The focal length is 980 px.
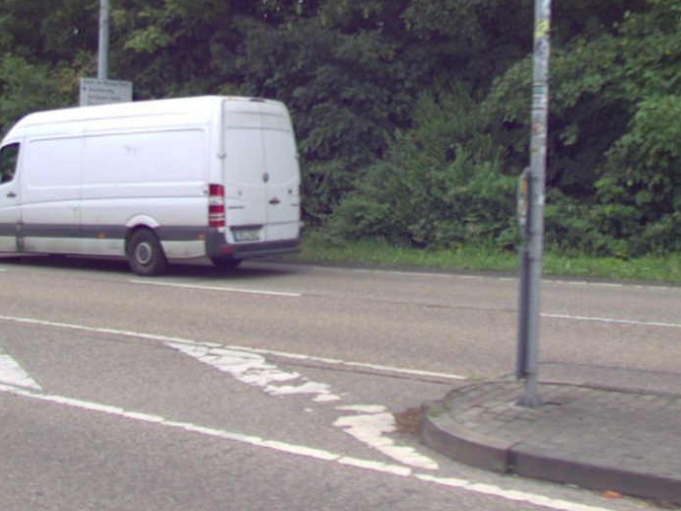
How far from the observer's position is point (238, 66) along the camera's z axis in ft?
62.2

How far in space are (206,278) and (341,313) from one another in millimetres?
3604

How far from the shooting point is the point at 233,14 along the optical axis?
21.0 metres

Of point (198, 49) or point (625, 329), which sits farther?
point (198, 49)

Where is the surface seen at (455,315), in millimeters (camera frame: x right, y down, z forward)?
(1159, 576, 10171)

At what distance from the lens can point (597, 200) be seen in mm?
16258

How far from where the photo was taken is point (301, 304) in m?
11.2

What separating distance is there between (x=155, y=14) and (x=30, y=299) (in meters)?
9.75

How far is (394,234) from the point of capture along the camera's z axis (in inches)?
664

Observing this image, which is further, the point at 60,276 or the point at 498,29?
the point at 498,29

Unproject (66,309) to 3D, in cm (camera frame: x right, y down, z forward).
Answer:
(-312, 58, 1114)

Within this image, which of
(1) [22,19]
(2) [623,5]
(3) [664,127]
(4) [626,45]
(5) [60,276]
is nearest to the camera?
(3) [664,127]

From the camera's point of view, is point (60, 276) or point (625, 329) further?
point (60, 276)

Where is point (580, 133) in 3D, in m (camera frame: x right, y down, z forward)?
(4.32, -2.15, 17.78)

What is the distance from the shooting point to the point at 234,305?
11.1 m

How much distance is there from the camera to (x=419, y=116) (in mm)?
18018

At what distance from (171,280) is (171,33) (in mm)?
9035

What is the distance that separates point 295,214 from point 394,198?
4413 millimetres

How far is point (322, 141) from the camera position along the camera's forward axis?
43.0 feet

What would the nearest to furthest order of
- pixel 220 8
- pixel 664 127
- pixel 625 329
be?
pixel 625 329 → pixel 664 127 → pixel 220 8

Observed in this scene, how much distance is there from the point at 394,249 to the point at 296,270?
255 cm

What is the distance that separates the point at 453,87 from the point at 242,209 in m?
7.09

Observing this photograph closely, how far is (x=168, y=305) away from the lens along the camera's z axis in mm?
11256
